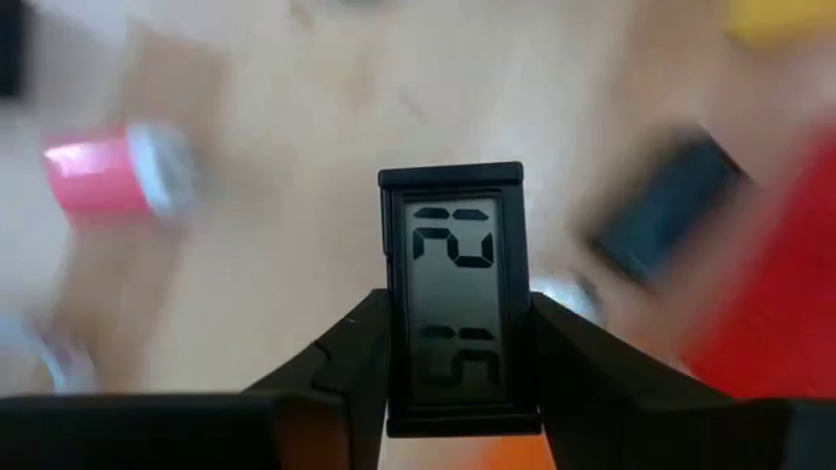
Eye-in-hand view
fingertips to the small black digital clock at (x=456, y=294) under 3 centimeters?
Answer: Yep
